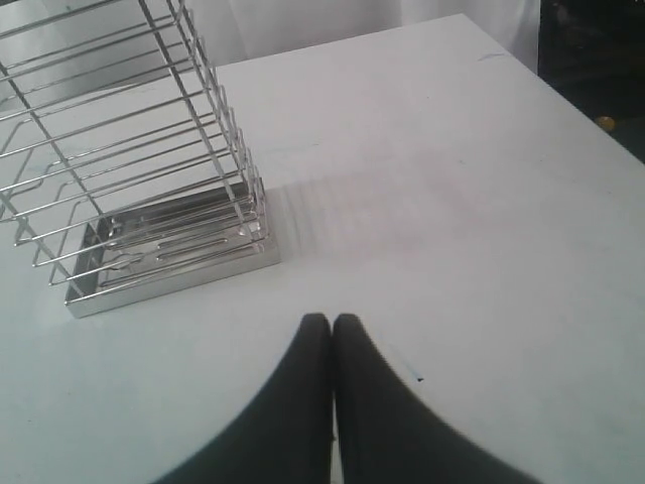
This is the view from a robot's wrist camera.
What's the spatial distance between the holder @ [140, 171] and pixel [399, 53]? 0.362m
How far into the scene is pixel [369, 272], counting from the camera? 0.355m
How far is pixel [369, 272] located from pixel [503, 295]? 0.090m
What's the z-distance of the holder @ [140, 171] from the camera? 0.522m
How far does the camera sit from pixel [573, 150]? 0.427m
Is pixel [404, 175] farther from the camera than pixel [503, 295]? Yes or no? yes
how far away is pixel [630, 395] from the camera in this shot 0.257m
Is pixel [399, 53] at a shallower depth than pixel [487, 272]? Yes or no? no
